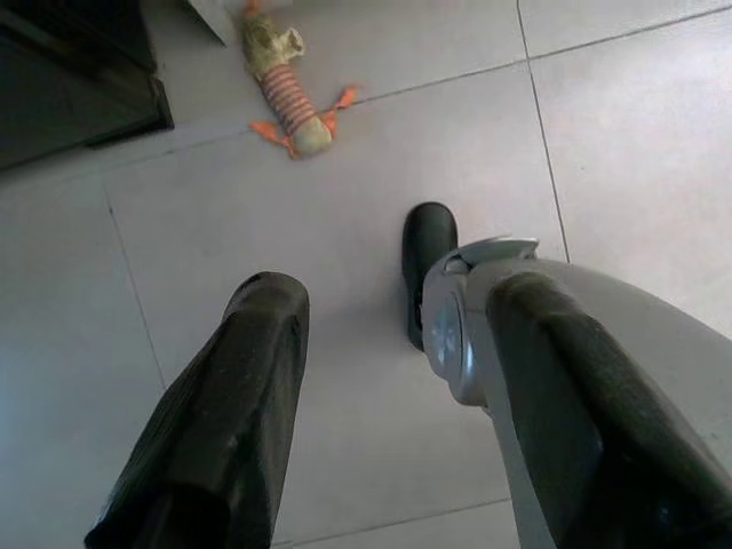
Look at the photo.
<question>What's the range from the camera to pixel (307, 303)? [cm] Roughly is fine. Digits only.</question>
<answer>10</answer>
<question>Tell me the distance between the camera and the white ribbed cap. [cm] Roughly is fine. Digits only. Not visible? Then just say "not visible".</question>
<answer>not visible</answer>
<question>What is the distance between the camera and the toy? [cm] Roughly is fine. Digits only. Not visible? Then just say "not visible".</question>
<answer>56</answer>
